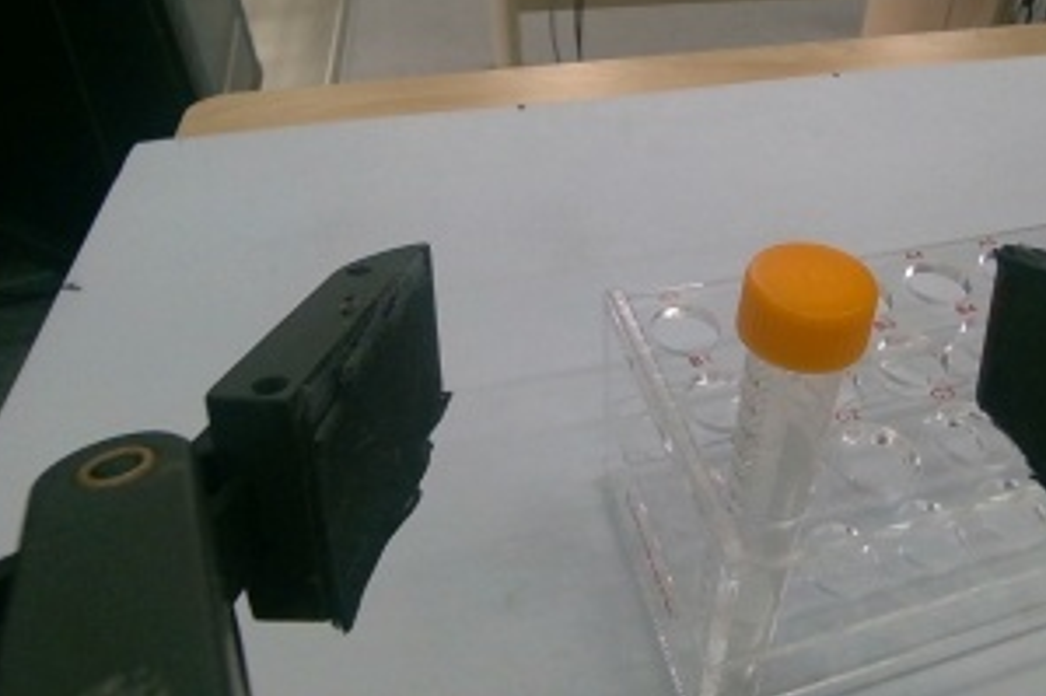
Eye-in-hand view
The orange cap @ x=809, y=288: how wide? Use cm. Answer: 1.9 cm wide.
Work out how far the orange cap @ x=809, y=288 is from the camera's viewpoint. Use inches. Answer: Its depth is about 4.6 in.
